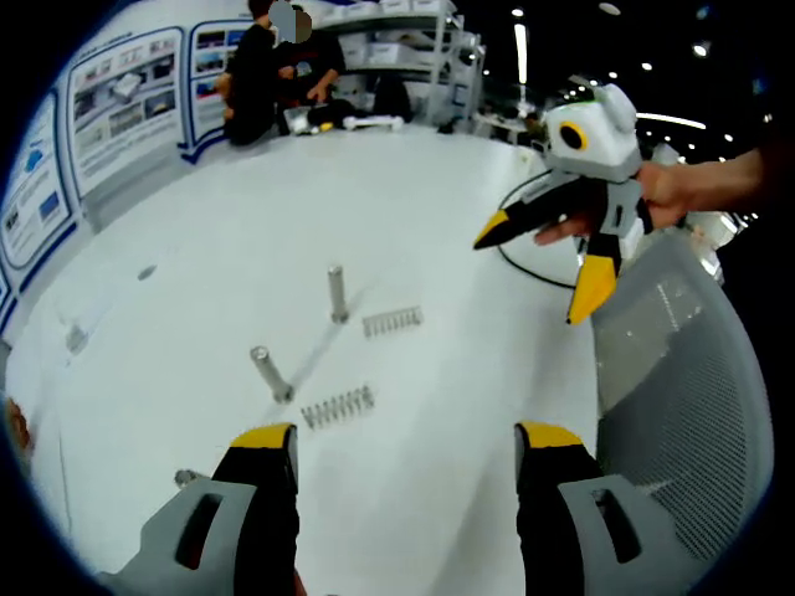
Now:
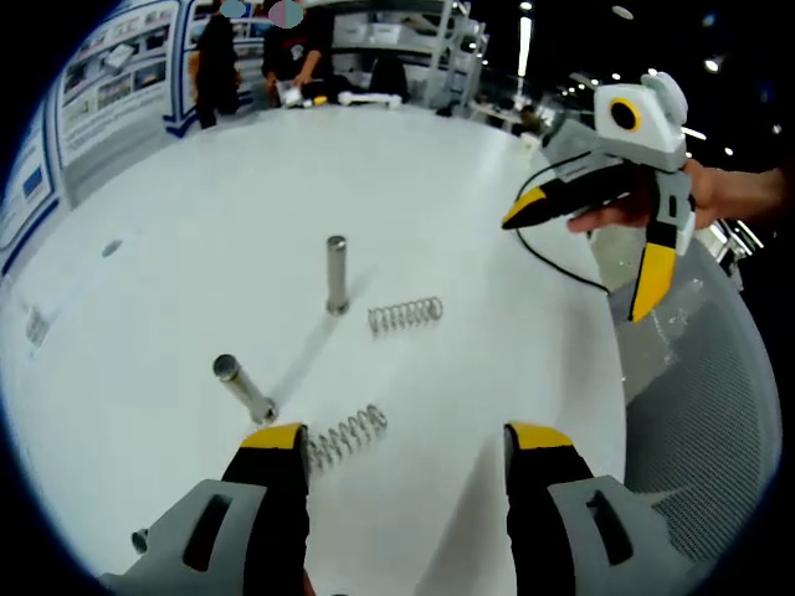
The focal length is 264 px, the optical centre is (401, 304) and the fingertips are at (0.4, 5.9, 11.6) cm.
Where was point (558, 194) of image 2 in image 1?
[519, 215]
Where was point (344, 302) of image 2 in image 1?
[345, 313]
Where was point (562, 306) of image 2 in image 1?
[539, 311]
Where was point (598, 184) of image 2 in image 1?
[554, 200]
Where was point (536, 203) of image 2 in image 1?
[500, 225]
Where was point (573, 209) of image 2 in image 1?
[534, 226]
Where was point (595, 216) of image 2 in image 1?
[557, 230]
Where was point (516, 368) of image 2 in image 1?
[487, 363]
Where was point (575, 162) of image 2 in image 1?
[539, 180]
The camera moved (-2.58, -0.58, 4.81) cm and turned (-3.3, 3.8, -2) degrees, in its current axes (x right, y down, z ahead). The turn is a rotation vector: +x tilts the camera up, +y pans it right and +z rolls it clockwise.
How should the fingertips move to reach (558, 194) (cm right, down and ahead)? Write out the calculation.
In image 1: (519, 215)
Lens distortion: too large to triangulate
Estimated depth ≈ 17.3 cm
Right of the camera ≈ 12.7 cm
Down from the camera ≈ -8.9 cm
Offset = (right, down, depth) − fingertips = (12.7, -8.9, 17.3) − (0.4, 5.9, 11.6) = (12.3, -14.8, 5.7) cm
Between the fingers? no
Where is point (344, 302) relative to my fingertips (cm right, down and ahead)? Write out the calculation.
In image 1: (345, 313)
Lens distortion: small
With the camera's turn undone = (345, 313) rotated by (3.3, -3.8, 2) degrees = (326, 296)
Shift in x = 326 − 344 = -18 px
Pixels from centre = 326 − 401 = -75 px
Depth = (focal length × move right − pixels from centre × move ahead) / shift = (264 × (-2.58) − (-75) × 4.81) / (-18) = (-681.12 − (-360.75)) / (-18) = -320.37 / (-18) = 17.8 cm
Right of the camera = (x − centre x) × depth / focal length = (344 − 401) × 17.8 / 264 = -3.8 cm
Down from the camera = (y − centre y) × depth / focal length = (302 − 304) × 17.8 / 264 = -0.1 cm
Offset = (right, down, depth) − fingertips = (-3.8, -0.1, 17.8) − (0.4, 5.9, 11.6) = (-4.2, -6.0, 6.2) cm
Between the fingers? no
